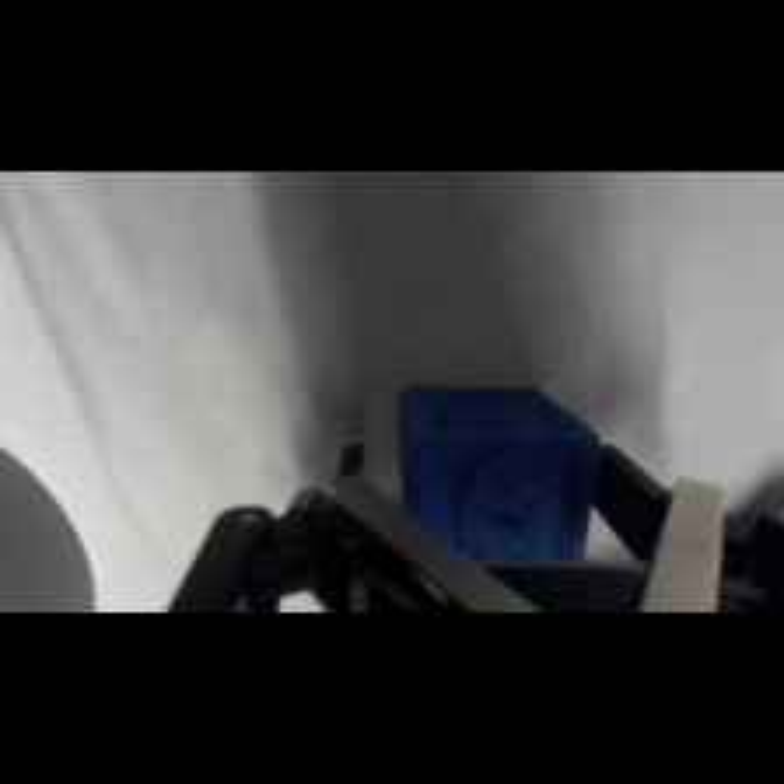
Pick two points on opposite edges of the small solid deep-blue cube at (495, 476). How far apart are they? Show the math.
Real span ≈ 5.7 cm
Edge pixels: (404, 476), (593, 476)
Span in pixels = 593 - 404 = 189 px
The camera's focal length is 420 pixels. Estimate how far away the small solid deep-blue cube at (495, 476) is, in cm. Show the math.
Distance = focal length * real span / span in pixels = 420 * 5.7 / 189 = 12.7 cm
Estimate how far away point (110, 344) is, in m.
0.166
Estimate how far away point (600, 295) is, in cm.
16.1
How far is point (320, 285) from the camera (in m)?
0.160
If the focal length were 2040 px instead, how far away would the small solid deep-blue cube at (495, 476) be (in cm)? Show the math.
Distance = focal length * real span / span in pixels = 2040 * 5.7 / 189 = 61.5 cm
